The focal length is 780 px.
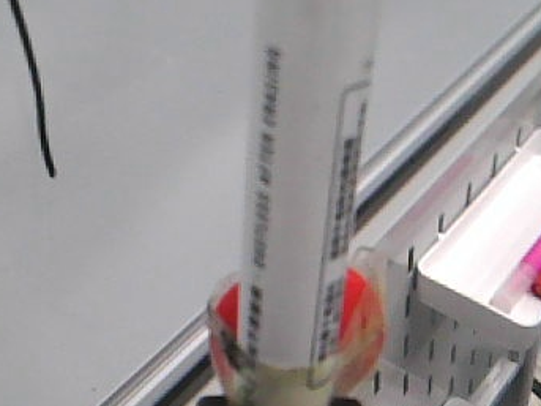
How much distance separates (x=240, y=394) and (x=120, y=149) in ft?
0.505

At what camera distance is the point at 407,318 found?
1.779 ft

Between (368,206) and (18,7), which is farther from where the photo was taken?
(368,206)

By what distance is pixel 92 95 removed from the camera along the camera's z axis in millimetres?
240

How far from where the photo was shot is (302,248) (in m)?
0.099

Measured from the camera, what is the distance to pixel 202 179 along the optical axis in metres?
0.296

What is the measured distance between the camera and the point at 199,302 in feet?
1.054

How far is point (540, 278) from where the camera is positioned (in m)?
0.516

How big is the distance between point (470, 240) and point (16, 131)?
1.291 ft

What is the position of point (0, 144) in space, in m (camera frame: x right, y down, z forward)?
(-0.075, -0.016, 0.219)

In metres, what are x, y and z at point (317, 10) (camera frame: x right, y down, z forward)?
(0.005, -0.021, 0.086)

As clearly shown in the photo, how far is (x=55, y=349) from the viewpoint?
0.263 meters

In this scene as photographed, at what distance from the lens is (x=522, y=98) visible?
56.0cm

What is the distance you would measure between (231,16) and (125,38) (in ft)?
0.163

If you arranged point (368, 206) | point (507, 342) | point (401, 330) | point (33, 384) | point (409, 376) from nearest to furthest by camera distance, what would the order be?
point (33, 384) → point (368, 206) → point (507, 342) → point (401, 330) → point (409, 376)

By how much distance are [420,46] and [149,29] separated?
0.194 m

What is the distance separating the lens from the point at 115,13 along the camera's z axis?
237 millimetres

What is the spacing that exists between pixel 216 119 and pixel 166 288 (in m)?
0.068

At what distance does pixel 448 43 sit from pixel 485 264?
172 mm

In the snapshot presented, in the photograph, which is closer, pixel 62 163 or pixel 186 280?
pixel 62 163

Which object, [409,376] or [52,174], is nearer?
[52,174]

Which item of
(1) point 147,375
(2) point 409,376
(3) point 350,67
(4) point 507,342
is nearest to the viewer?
(3) point 350,67

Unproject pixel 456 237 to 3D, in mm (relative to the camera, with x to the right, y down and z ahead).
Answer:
(131, 24, 545)
